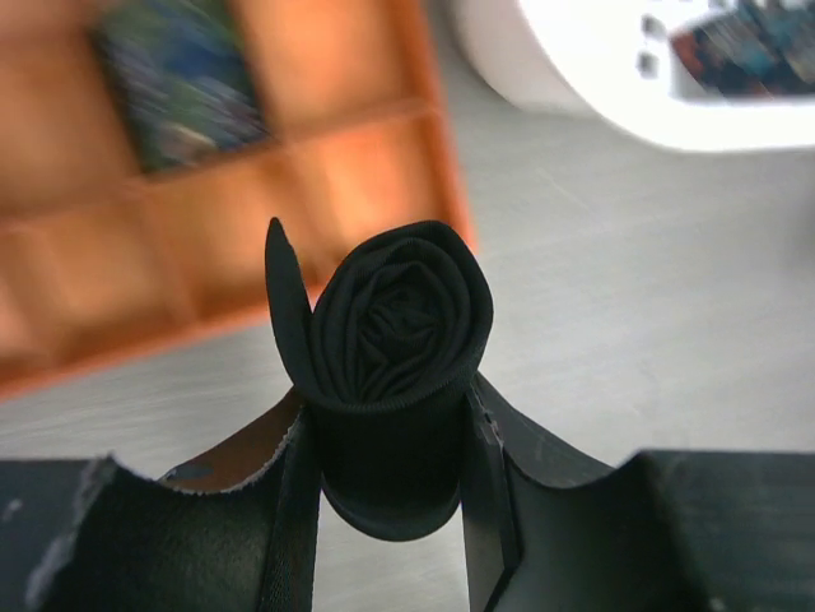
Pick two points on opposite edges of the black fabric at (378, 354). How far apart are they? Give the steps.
Real size ≈ 8.2 cm
Edges: (375, 535), (380, 235)
Size in the image = √((380 - 375)² + (535 - 235)²) = 300 px
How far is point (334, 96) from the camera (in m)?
0.30
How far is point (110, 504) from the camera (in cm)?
3.5
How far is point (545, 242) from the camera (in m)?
0.36
